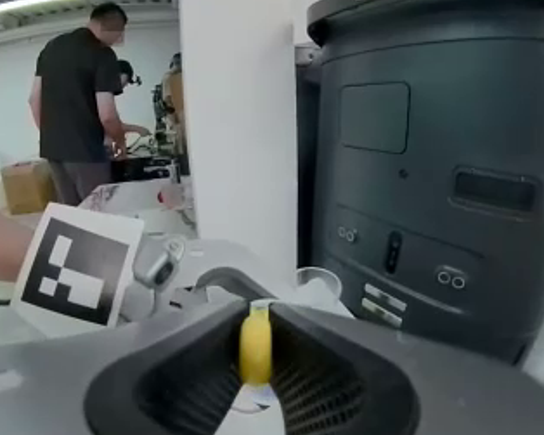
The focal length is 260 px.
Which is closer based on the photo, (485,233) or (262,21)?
(485,233)

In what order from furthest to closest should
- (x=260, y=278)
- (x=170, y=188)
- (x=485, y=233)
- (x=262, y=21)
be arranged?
1. (x=170, y=188)
2. (x=262, y=21)
3. (x=485, y=233)
4. (x=260, y=278)

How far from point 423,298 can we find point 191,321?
0.487 metres

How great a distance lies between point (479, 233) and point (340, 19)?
435mm

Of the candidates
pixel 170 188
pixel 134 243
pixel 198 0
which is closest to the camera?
pixel 134 243

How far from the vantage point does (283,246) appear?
0.676m

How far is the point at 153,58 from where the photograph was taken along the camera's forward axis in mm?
2927

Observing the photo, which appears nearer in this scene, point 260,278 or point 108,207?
point 260,278

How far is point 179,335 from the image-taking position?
0.251ft

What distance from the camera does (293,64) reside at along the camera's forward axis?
50.3 centimetres

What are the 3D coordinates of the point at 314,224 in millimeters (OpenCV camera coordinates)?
(112, 19, 689)

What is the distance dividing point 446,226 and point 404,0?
1.171 ft

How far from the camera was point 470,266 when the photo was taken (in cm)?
36.8

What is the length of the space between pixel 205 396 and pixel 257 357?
0.084 feet

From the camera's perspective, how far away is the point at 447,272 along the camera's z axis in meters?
0.401

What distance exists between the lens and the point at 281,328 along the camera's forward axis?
102 millimetres

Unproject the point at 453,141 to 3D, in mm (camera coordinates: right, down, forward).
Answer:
(273, -105, 338)

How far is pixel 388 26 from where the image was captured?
34.8 cm

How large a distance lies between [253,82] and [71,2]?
3.983 m

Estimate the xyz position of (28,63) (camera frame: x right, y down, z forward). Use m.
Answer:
(-3.367, -1.970, 2.348)

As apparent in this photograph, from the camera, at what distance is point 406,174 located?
0.415 meters

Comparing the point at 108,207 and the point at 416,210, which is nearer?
the point at 416,210

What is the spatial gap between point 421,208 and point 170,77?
4.808ft
